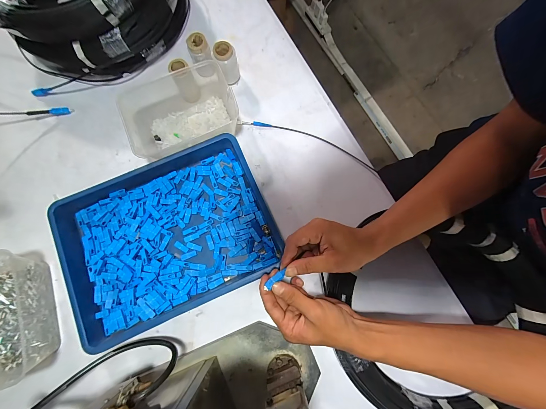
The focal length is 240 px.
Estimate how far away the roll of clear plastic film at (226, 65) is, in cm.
41.8
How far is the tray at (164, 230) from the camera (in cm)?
37.8
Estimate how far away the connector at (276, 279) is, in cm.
30.1
